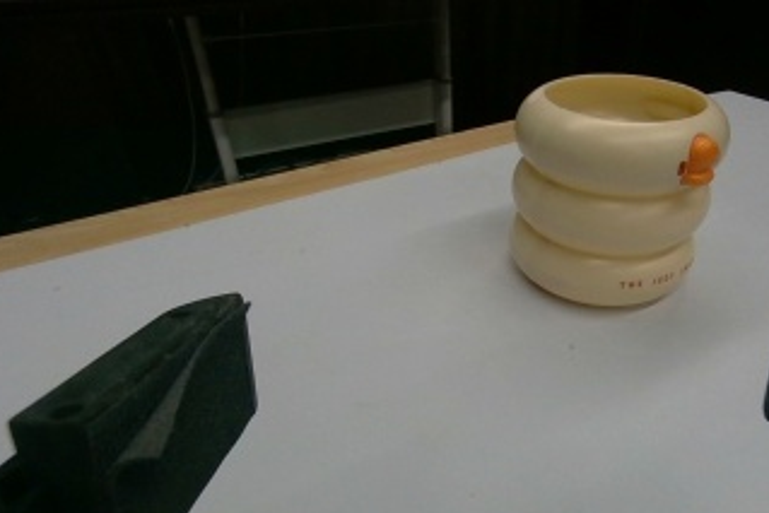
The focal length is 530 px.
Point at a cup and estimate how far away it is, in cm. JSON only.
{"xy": [620, 133], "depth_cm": 22.6}
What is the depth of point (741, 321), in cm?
27.3
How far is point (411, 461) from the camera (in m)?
0.206
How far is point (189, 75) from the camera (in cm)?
145.4
